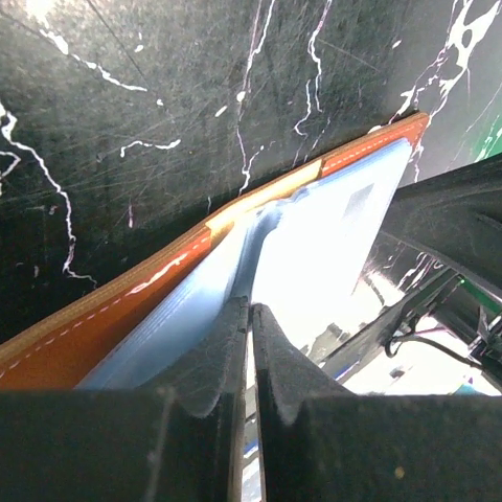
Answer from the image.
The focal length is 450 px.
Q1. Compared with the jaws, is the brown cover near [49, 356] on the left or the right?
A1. Left.

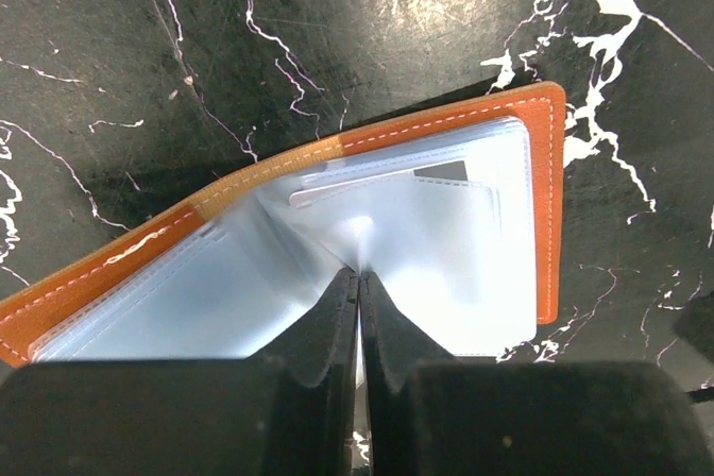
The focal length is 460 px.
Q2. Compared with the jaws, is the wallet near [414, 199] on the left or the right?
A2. Right.

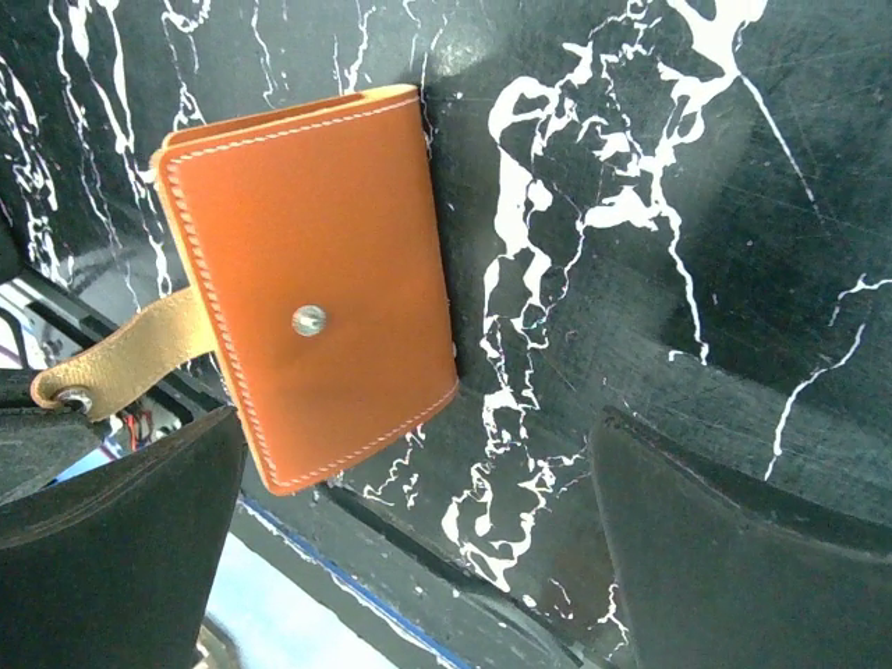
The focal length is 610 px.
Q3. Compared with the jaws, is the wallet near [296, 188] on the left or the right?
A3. Left.

